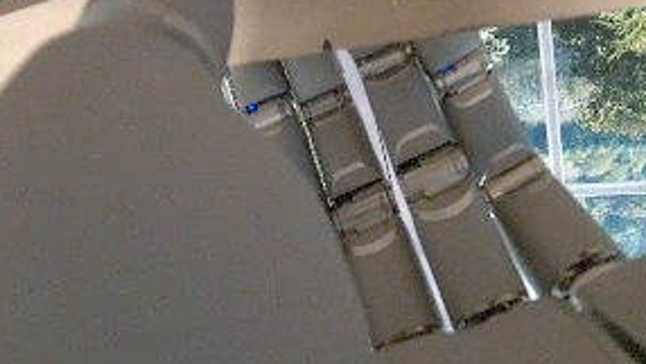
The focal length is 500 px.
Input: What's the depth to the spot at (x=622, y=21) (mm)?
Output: The camera is 395 mm from the spot at (x=622, y=21).
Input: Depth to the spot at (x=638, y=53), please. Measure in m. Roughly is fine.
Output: Its depth is about 0.40 m.
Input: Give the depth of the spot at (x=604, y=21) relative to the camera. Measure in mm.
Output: The spot at (x=604, y=21) sits about 400 mm away.
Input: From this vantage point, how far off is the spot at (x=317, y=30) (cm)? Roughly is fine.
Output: It's about 12 cm away.
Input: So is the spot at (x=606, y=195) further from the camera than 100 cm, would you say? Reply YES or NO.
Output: NO
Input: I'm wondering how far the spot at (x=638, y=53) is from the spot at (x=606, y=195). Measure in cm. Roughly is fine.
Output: Roughly 12 cm.
